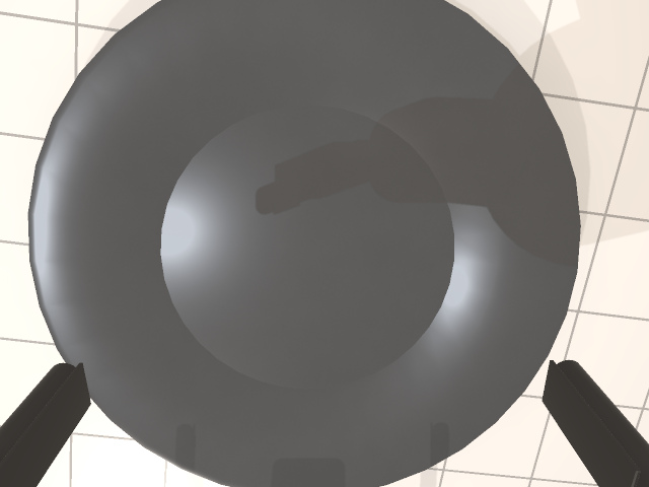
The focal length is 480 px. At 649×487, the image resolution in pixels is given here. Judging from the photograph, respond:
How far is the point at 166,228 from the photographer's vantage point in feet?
0.65

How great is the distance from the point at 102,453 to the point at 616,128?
27.0cm

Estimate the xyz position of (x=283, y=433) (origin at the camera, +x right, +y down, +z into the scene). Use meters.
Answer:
(-0.018, 0.085, 0.215)

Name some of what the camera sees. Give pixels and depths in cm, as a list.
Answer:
- plate (304, 235): 20.0 cm

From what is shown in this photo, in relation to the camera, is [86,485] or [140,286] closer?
[140,286]

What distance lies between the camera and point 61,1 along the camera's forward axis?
0.590 feet

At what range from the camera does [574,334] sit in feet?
0.72

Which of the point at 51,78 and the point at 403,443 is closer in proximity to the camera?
the point at 51,78

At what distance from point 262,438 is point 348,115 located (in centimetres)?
14.5

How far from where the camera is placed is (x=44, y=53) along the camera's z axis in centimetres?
18.4

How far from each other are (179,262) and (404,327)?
101mm

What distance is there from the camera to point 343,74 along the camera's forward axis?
18.1 centimetres

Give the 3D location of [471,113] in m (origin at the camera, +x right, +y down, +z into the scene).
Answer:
(0.056, -0.050, 0.182)

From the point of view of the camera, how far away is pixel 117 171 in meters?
0.18

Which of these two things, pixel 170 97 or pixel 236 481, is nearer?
pixel 170 97

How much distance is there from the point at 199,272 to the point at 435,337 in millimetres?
106

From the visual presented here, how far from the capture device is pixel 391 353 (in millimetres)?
215

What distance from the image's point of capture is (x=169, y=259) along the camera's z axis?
0.20 meters
